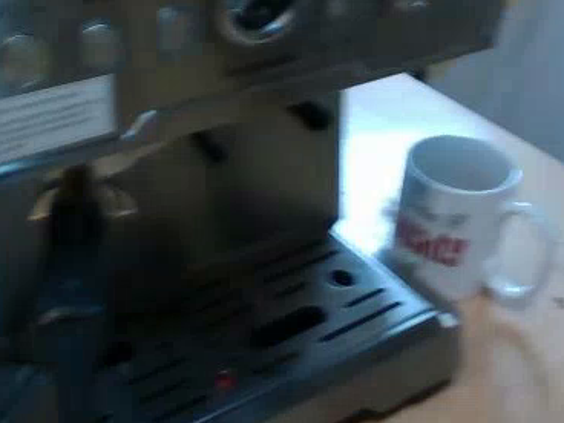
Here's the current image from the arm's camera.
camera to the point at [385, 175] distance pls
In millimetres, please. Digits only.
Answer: 803
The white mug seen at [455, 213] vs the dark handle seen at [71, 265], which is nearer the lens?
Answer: dark handle
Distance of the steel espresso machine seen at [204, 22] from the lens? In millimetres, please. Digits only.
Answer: 361
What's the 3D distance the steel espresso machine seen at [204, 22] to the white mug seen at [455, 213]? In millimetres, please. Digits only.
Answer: 304
